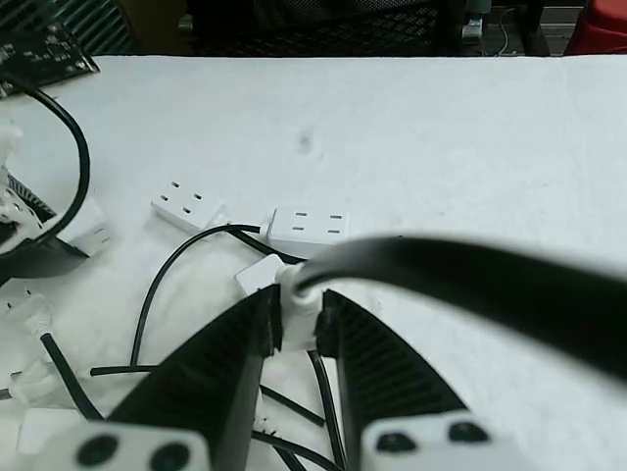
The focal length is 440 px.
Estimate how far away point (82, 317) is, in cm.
27.3
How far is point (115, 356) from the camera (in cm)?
25.3
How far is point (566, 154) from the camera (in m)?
0.308
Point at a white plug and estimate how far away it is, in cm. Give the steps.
Pixel: (301, 233)
Endpoints: (267, 233), (349, 233)
Apparent size = 349 − 267 = 82 px
Physical size ≈ 5.0 cm
Distance from the camera = focal length × physical size ÷ apparent size = 440 × 5.0 ÷ 82 = 26.8 cm
